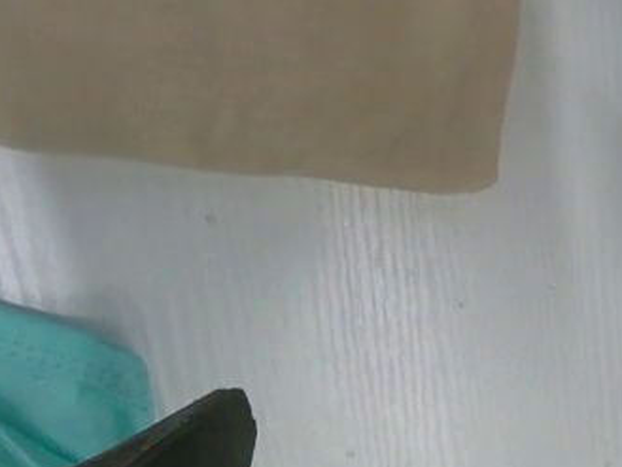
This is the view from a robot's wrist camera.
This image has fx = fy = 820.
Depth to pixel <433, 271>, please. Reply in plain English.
26.0 cm from the camera.
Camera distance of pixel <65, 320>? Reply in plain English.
23.7 cm from the camera.
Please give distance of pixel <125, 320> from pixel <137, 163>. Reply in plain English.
Roughly 4.3 cm.
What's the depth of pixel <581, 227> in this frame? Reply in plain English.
27.1 cm or so.
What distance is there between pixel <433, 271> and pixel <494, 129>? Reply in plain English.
My estimate is 4.9 cm.
